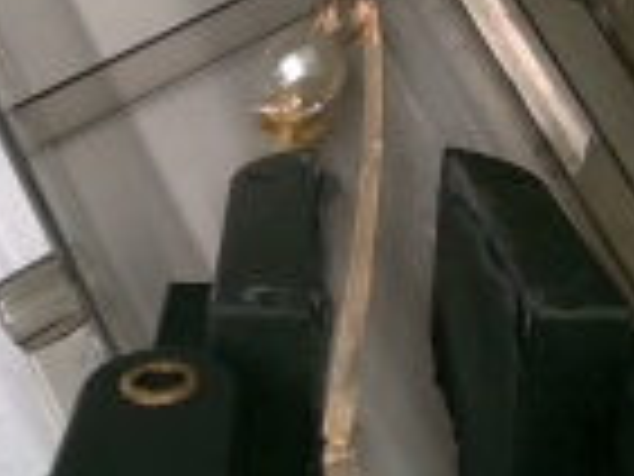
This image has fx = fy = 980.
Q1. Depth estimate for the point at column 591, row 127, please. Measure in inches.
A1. That's 5.6 in.

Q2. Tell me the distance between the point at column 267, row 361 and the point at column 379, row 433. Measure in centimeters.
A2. Approximately 6.2 cm.

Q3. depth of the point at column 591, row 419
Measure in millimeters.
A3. Estimated at 73 mm.

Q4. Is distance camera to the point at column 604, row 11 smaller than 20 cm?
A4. Yep

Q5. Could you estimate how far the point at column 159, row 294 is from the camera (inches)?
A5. Around 5.4 in.

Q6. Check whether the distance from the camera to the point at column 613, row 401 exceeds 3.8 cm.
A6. Yep

